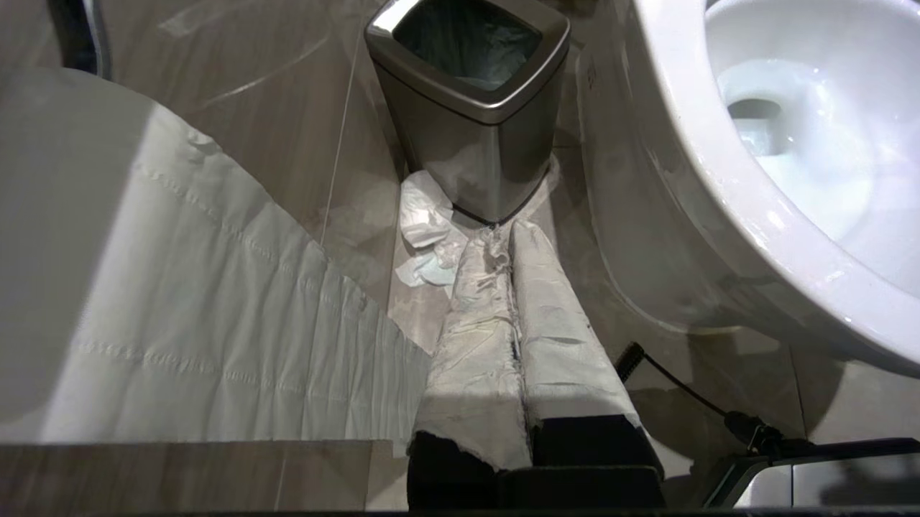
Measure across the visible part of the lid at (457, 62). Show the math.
Actual span ≈ 22.5 cm
Edges: (375, 62), (561, 62)
Apparent span = 561 - 375 = 186 px
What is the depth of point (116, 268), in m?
0.133
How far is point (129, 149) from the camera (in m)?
0.141
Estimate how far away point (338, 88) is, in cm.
54.1
